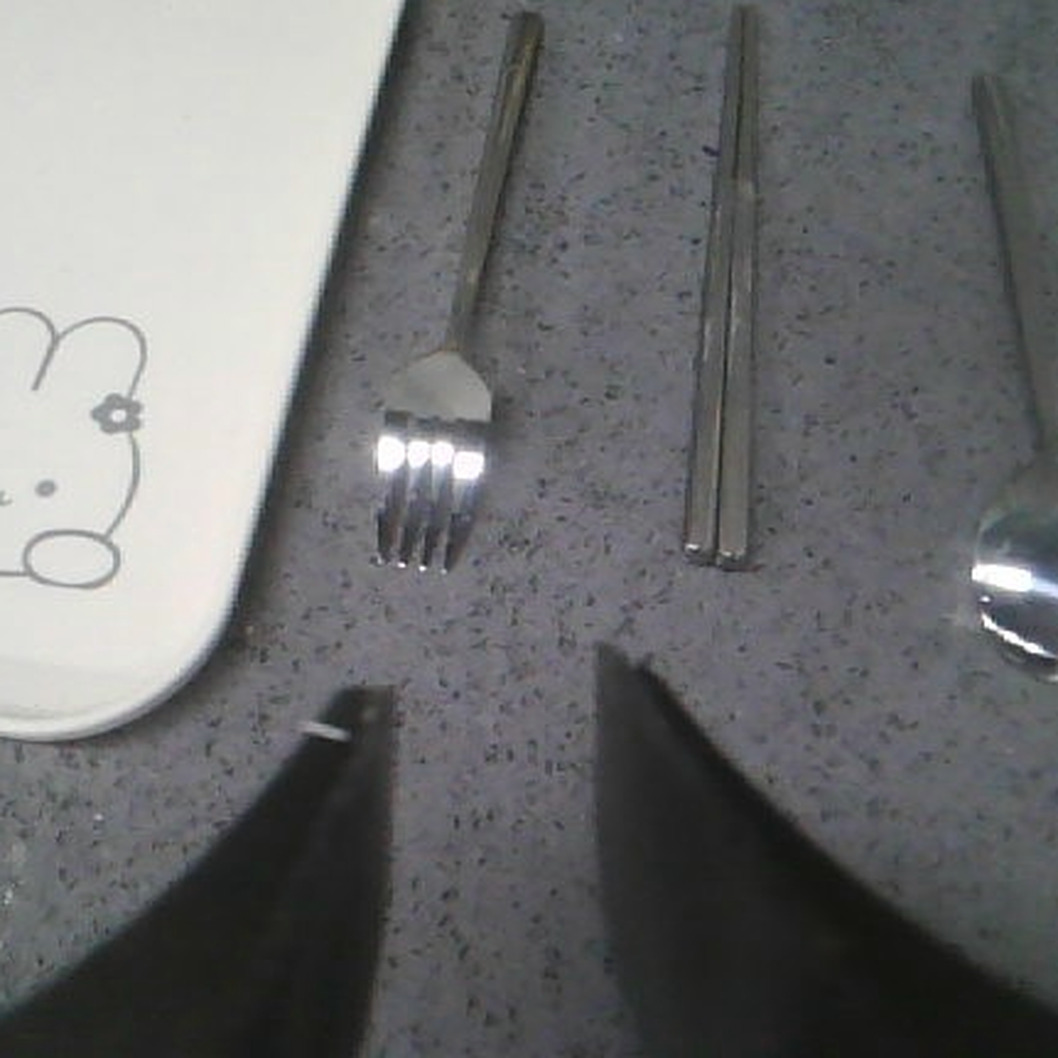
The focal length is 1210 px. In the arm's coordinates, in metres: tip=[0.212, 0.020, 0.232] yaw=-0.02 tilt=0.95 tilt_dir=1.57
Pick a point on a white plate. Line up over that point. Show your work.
White plate: pixel (30, 131)
Where the gripper would land: (524, 1002)
Gap right in the image ≈ -0.128 m
Gap up in the image ≈ 0.217 m
Image right, in the arm's axes = (cos(yaw), sin(yaw)) = (cos(-0.02), sin(-0.02)) = (1.000, -0.020)
Image up, in the arm's axes = (-sin(yaw), cos(yaw)) = (0.020, 1.000)
Move = gap right * image right + gap up * image up = -0.128 * (1.000, -0.020) + 0.217 * (0.020, 1.000) = (-0.124, 0.220) m
Goal = tip + move = (0.212, 0.020) + (-0.124, 0.220) = (0.088, 0.240) m
Length of the move = sqrt((-0.124)^2 + 0.220^2) = 0.253 m
Lined up before moving (within 0.02 m)? 0.253 >= 0.02, so no
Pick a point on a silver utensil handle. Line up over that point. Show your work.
Silver utensil handle: pixel (526, 28)
Where the gripper would land: (524, 1002)
Gap right in the image ≈ 0.008 m
Gap up in the image ≈ 0.260 m
Image right, in the arm's axes = (cos(yaw), sin(yaw)) = (cos(-0.02), sin(-0.02)) = (1.000, -0.020)
Image up, in the arm's axes = (-sin(yaw), cos(yaw)) = (0.020, 1.000)
Move = gap right * image right + gap up * image up = 0.008 * (1.000, -0.020) + 0.260 * (0.020, 1.000) = (0.013, 0.260) m
Goal = tip + move = (0.212, 0.020) + (0.013, 0.260) = (0.225, 0.280) m
Length of the move = sqrt(0.013^2 + 0.260^2) = 0.260 m
Lined up before moving (within 0.02 m)? 0.260 >= 0.02, so no
